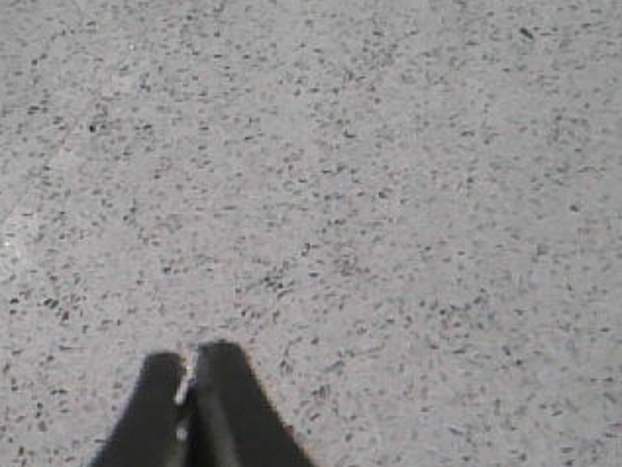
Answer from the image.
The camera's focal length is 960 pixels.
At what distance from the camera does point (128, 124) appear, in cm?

It's about 31.2 cm away.

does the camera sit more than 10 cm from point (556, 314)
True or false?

true

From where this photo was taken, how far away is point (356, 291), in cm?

Maybe 28.0 cm.

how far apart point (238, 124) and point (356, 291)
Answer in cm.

That's roughly 7.1 cm.

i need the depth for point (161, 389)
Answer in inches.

Looks like 3.9 in.

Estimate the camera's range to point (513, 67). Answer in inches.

It's about 13.1 in away.

